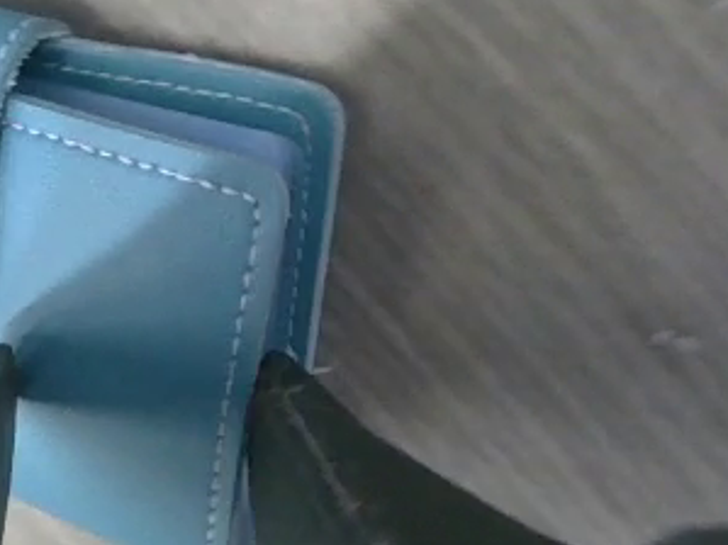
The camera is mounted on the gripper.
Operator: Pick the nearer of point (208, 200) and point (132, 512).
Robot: point (208, 200)
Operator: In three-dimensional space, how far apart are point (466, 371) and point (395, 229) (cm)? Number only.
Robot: 2.2
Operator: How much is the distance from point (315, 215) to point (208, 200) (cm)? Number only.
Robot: 1.8
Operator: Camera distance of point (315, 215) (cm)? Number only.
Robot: 14.0
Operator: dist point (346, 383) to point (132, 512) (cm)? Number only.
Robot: 3.6
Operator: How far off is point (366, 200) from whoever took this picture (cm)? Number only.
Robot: 14.3
